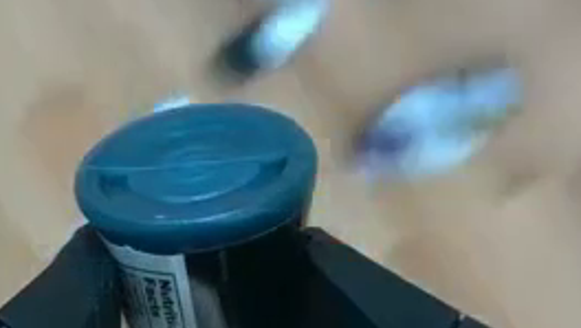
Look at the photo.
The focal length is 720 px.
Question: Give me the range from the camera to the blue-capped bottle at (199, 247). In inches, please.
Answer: 3.5 inches

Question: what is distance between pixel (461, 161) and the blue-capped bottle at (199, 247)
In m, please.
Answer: 0.241 metres

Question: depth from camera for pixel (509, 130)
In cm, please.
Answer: 30.7 centimetres

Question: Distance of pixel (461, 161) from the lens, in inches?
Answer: 12.4 inches

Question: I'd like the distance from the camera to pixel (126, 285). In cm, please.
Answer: 9.3 centimetres

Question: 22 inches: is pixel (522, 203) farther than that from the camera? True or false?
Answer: false

